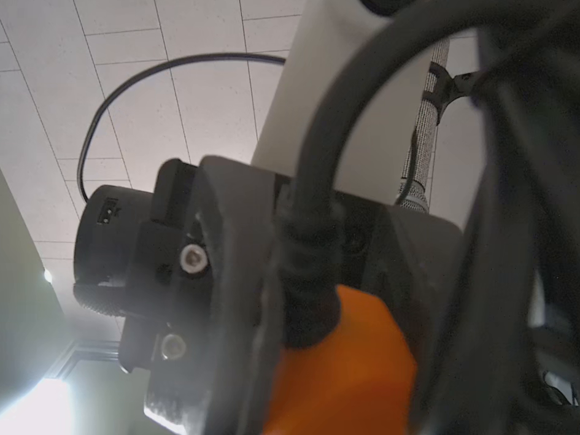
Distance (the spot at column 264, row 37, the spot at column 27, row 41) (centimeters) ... 35
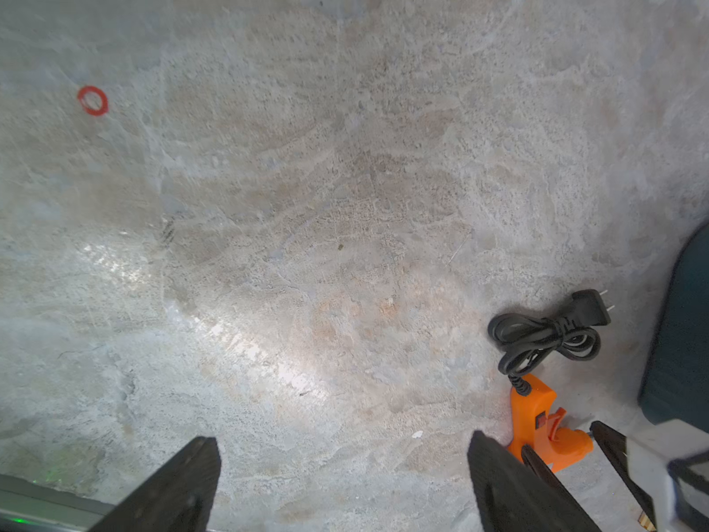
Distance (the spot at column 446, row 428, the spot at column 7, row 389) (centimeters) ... 26
